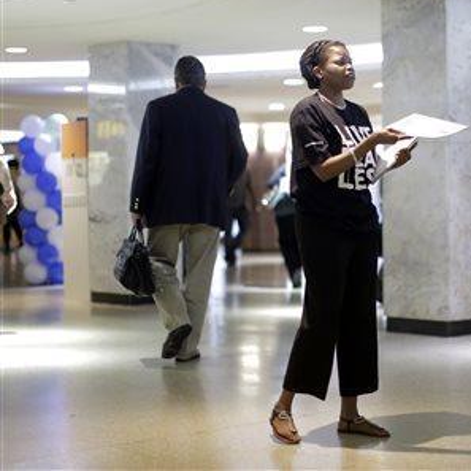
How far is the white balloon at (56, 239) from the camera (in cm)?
1594.1
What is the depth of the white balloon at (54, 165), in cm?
1617.2
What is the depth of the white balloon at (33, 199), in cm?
1615.6
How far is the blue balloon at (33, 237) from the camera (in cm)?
1581.2
